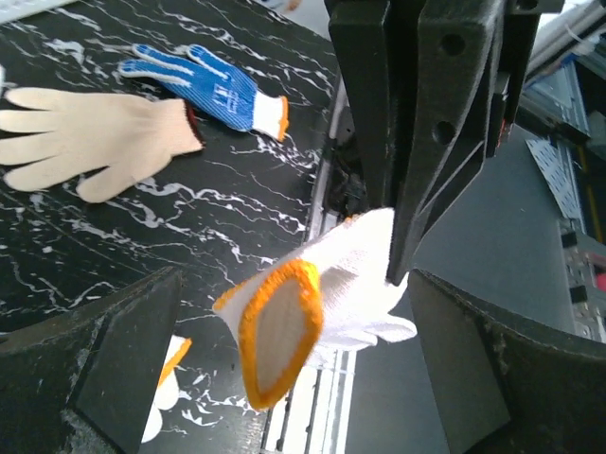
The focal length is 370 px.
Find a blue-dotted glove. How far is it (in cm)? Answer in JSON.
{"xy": [209, 82], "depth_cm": 49.6}
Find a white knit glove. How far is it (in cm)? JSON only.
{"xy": [127, 134], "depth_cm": 42.7}
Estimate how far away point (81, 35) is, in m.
0.46
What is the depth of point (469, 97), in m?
0.13
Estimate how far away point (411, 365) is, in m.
0.47
